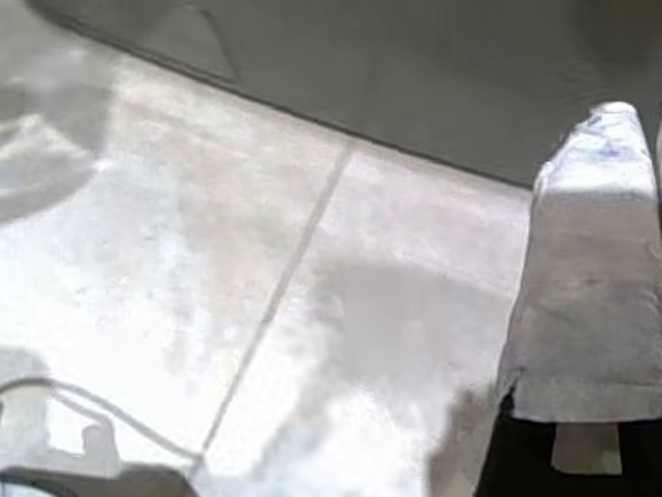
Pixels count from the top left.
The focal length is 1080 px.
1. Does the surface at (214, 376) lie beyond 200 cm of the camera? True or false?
False.
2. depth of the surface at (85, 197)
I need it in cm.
86.3 cm.
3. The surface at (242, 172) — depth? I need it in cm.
85.4 cm.
